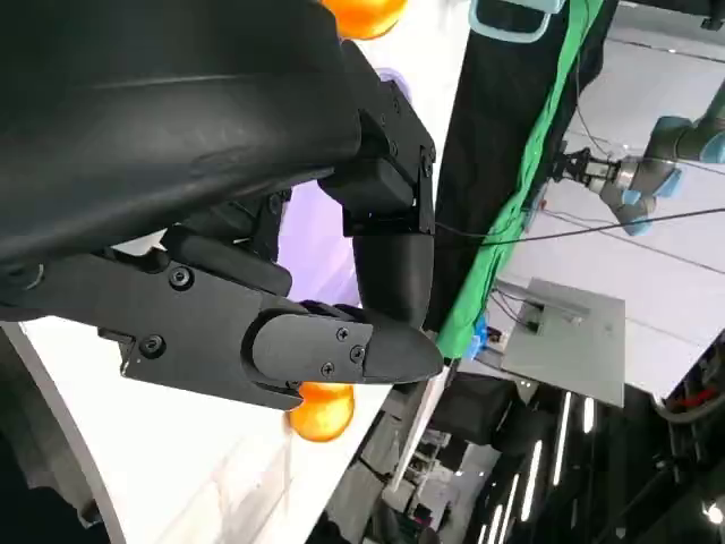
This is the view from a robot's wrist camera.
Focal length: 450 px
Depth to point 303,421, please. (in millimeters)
387 mm
